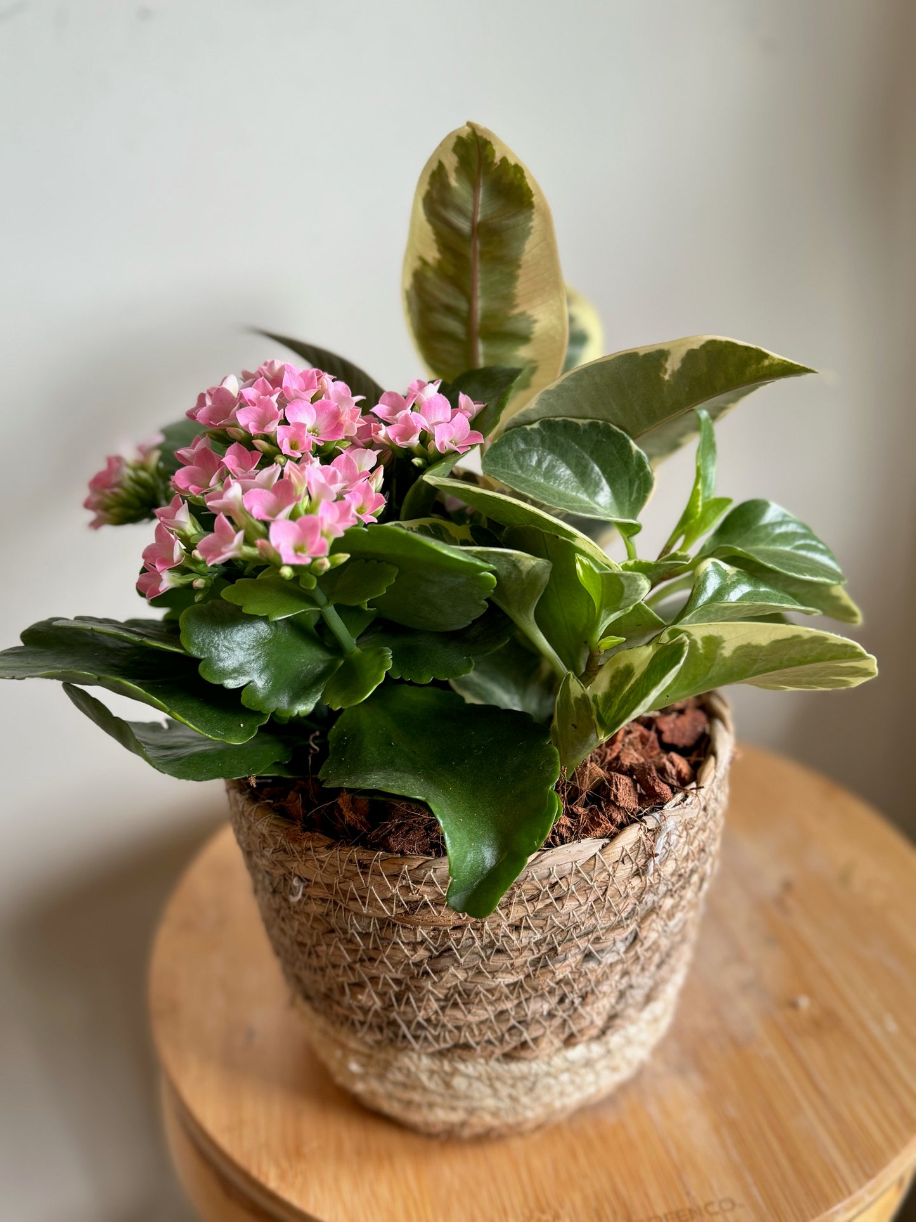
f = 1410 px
### Can you tell if the woven basket planter is closer to the camera than the pink flower cluster near (276, 470)?
no

### What is the depth value of pixel (187, 170) in mm?
619 millimetres

### how far is it pixel (644, 19) to the green scalloped leaf near (454, 779)
Measure in mm.
395 millimetres

